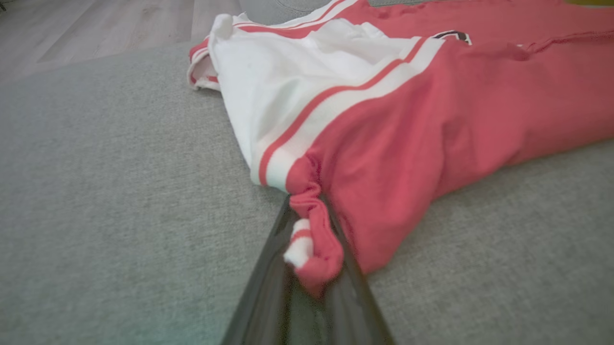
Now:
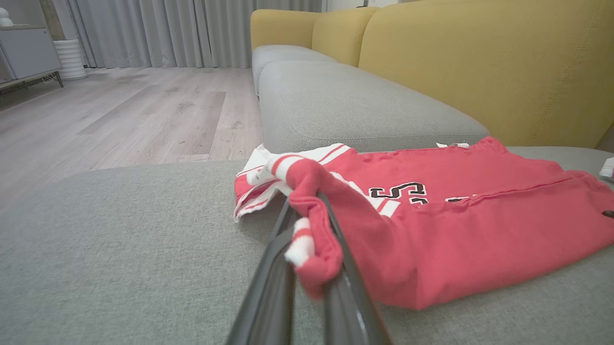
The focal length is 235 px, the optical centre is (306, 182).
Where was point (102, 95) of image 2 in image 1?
[53, 13]
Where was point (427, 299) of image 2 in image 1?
[500, 159]
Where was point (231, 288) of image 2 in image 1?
[203, 173]
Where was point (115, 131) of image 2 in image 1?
[77, 52]
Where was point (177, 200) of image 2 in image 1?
[125, 82]
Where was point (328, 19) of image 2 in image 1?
out of view
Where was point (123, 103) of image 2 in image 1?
[79, 18]
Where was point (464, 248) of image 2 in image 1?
[539, 97]
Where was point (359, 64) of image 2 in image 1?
out of view
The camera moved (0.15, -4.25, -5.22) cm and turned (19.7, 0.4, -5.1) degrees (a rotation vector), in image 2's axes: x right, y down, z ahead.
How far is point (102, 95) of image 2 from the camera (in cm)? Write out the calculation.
In image 1: (53, 13)
Lens distortion: too large to triangulate
Depth ≈ 181.8 cm
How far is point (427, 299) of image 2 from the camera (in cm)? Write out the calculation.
In image 1: (500, 159)
Lens distortion: small
Without the rotation = (500, 159) rotated by (-19.7, -0.4, 5.1) degrees = (502, 259)
Disparity in x = 502 − 427 = 75 px
Pixels from centre = 502 − 306 = 196 px
Depth = (focal length × move right − pixels from centre × move ahead) ÷ disparity = (235 × 0.15 − 196 × (-5.22)) ÷ 75 = (35.25 − (-1023.12)) ÷ 75 = 1058.37 ÷ 75 = 14.1 cm
